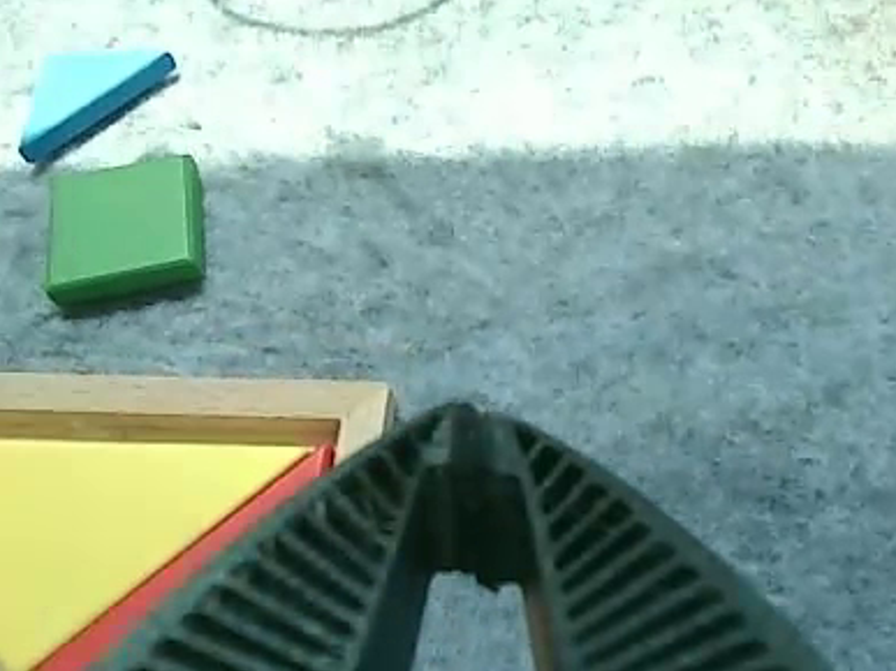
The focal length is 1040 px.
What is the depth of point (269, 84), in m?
0.292
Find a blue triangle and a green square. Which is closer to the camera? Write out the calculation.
Blue triangle: at (82, 91), depth ≈ 28.1 cm
Green square: at (123, 223), depth ≈ 25.5 cm
Depths: 25.5 < 28.1
Closer to the camera: green square
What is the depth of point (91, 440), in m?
0.224
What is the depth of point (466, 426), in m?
0.120
